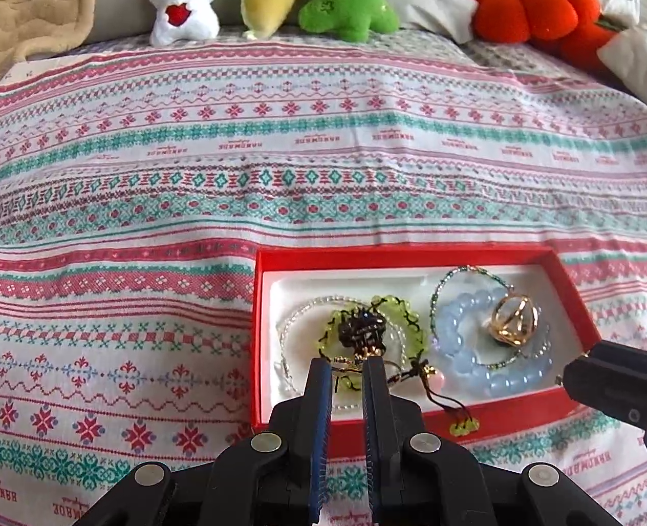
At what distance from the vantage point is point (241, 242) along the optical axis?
0.814 ft

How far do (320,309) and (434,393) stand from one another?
0.071m

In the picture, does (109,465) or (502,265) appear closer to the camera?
(109,465)

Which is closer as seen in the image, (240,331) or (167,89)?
(240,331)

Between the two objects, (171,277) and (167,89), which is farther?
(167,89)

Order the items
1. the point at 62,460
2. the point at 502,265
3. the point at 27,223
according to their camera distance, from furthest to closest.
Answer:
the point at 27,223 → the point at 502,265 → the point at 62,460

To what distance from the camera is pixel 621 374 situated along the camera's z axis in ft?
0.344

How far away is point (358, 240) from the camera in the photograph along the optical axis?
0.266 meters

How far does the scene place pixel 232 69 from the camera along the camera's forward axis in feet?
1.236

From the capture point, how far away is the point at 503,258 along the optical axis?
0.685 feet

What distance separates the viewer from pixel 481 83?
0.406 m

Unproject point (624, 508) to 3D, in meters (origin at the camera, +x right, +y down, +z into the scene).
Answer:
(0.181, 0.153, 0.137)

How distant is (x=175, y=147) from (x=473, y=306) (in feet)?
0.972

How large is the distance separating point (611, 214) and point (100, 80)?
0.606 m

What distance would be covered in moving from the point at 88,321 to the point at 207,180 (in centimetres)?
14.1

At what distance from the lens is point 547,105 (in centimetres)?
40.8

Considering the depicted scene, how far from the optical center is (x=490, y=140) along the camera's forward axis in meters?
0.365

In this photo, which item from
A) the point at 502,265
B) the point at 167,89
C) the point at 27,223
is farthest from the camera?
the point at 167,89

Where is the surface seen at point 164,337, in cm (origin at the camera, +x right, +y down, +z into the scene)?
(-9.1, 4.2, 19.9)

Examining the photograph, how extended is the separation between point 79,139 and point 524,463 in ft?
1.564

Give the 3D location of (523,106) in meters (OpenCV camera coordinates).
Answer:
(0.243, -0.195, 0.390)

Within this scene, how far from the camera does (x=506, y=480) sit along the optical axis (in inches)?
2.60

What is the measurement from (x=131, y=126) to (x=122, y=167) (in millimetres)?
74
